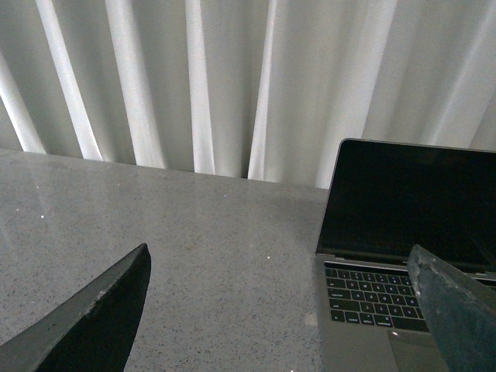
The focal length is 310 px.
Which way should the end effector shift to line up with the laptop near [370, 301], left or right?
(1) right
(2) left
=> 1
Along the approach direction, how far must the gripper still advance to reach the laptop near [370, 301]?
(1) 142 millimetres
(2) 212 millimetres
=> 2
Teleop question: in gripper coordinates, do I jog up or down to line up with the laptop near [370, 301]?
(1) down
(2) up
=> 1
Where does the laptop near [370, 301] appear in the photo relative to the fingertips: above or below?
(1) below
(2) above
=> 1
